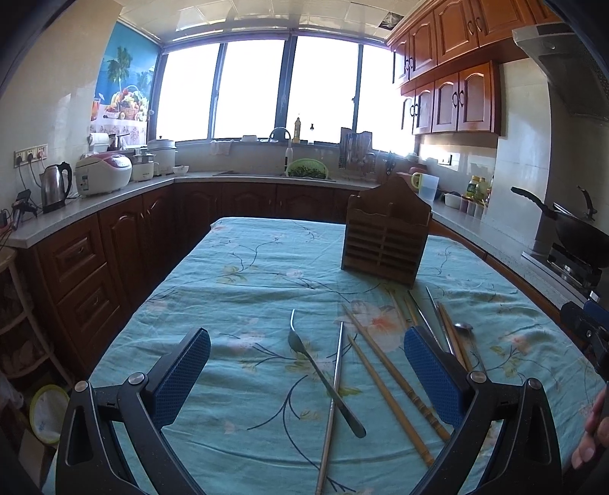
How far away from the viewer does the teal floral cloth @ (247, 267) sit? About 43 cm.
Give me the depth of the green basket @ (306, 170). About 172 cm.
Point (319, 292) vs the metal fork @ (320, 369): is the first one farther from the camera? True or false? True.
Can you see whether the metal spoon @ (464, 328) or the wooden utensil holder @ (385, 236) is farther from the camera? The wooden utensil holder.
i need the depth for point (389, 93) About 180 cm.
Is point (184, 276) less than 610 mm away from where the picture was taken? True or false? True.
